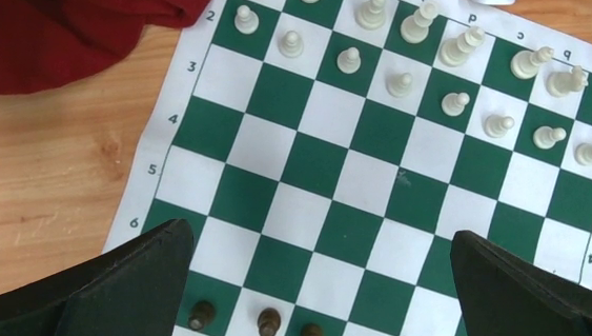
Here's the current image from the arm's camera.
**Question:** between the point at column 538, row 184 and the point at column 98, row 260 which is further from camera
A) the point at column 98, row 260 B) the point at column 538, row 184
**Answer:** B)

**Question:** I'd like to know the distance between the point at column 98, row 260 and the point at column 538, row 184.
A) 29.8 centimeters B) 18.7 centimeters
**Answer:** A)

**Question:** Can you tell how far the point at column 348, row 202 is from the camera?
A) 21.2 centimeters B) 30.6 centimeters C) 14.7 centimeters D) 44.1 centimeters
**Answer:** B)

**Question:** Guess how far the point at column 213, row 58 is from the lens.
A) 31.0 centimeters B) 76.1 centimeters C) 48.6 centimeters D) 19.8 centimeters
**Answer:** A)

